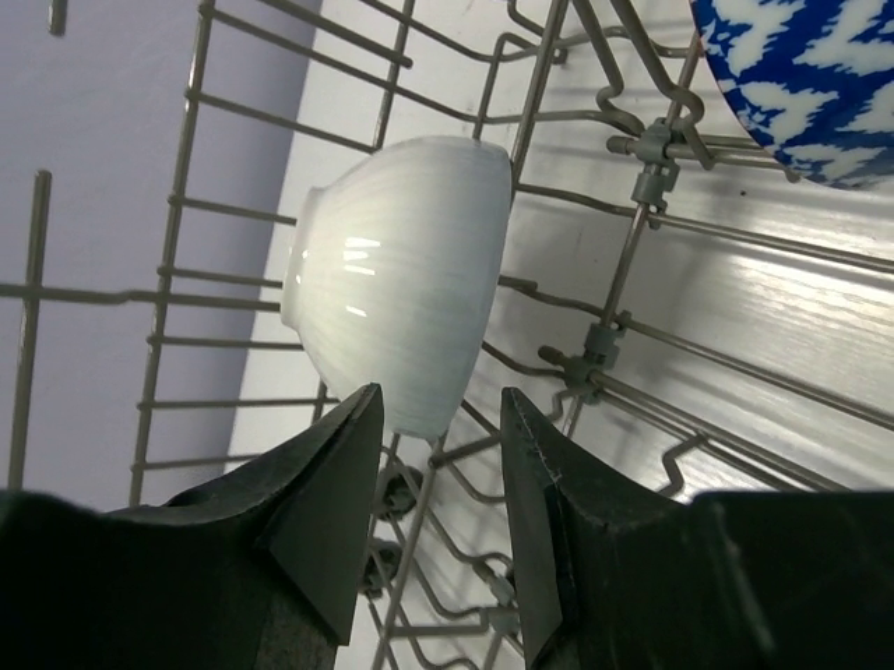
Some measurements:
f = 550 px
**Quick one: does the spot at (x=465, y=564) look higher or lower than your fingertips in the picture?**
lower

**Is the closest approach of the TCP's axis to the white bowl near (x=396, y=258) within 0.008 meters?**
no

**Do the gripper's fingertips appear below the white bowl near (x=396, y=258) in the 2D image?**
yes

